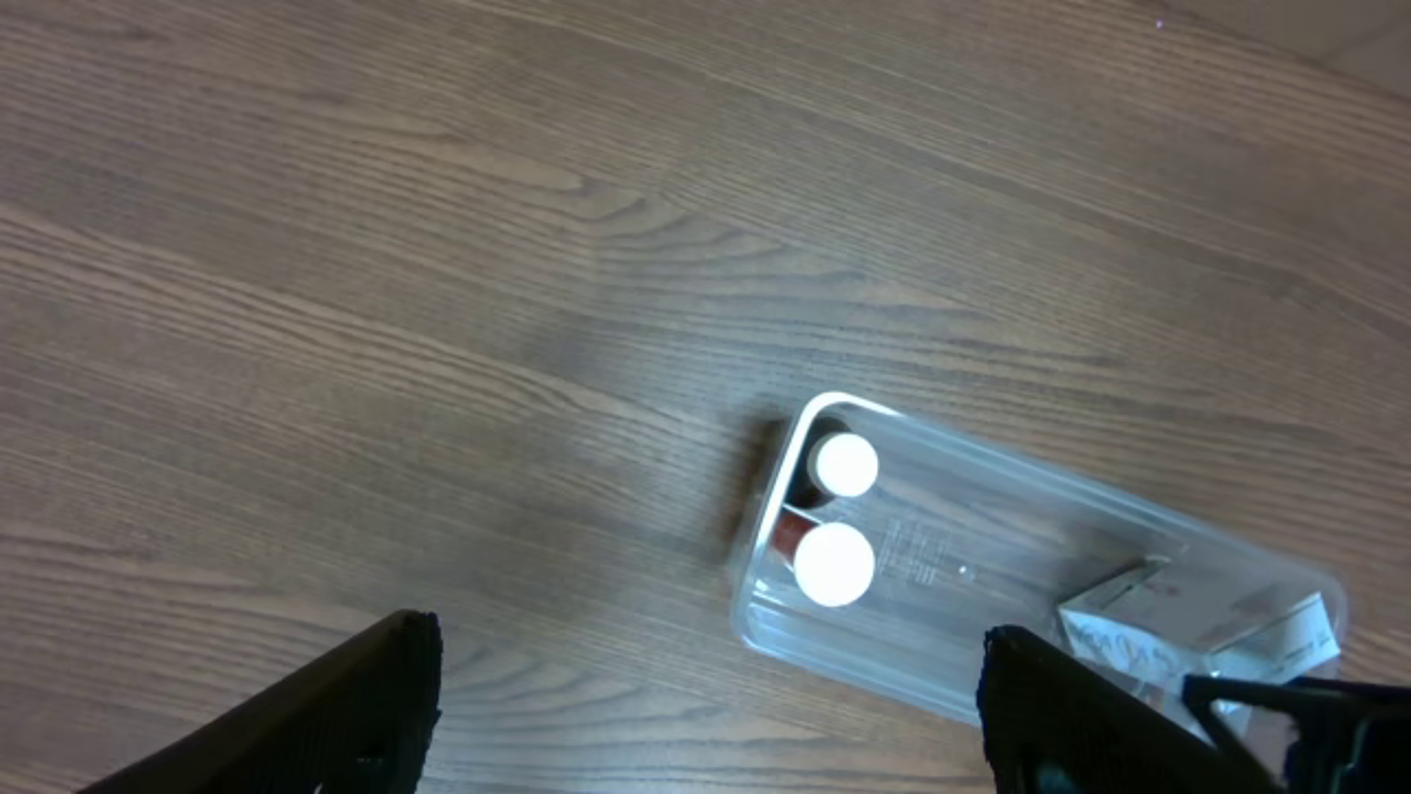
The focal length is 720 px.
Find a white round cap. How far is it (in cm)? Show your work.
Pixel: (834, 561)
Endpoints: (834, 523), (834, 605)
Size in the image = 605 - 523 = 82 px
Real size ≈ 3.4 cm
Distance from the camera = focal length * real size / size in the image = 720 * 3.4 / 82 = 29.9 cm
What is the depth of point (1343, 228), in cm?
50.6
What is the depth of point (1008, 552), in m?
0.459
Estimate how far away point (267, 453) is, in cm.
40.3
